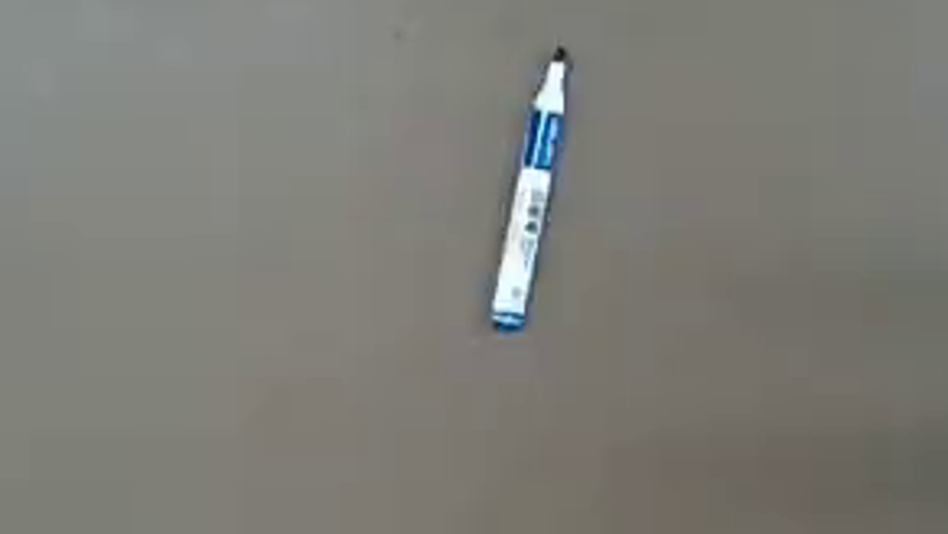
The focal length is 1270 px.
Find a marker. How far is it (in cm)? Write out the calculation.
Position in the image: (545, 122)
Opposite edges: (505, 330), (559, 49)
Size in the image = √((559 - 505)² + (330 - 49)²) = 286 px
Actual size ≈ 13.6 cm
Distance = focal length × actual size / size in the image = 1270 × 13.6 / 286 = 60.4 cm
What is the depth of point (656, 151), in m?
0.611
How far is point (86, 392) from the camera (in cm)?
63.5
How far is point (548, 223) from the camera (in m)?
0.617
